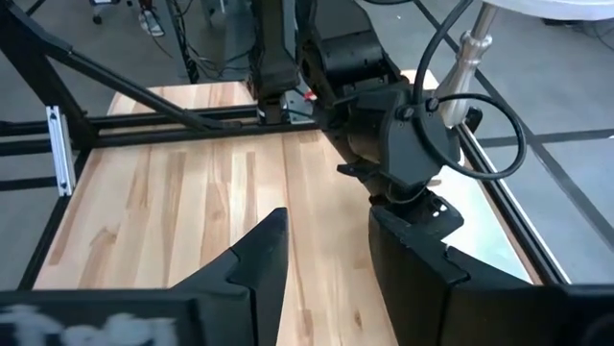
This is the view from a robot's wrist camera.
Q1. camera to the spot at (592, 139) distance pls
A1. The spot at (592, 139) sits 181 cm from the camera.

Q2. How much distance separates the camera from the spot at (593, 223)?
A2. The camera sees the spot at (593, 223) at a depth of 147 cm.

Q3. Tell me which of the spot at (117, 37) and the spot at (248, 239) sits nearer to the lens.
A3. Between the spot at (117, 37) and the spot at (248, 239), the lens is nearest to the spot at (248, 239).

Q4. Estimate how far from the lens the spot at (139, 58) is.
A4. The z-distance from the camera to the spot at (139, 58) is 225 cm.

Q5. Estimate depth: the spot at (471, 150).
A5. The photo places the spot at (471, 150) at a depth of 60 cm.

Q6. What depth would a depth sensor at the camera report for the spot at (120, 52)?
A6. Seen from the camera, the spot at (120, 52) lies at a depth of 230 cm.

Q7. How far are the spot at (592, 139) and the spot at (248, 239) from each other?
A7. The direct distance between the spot at (592, 139) and the spot at (248, 239) works out to 243 cm.

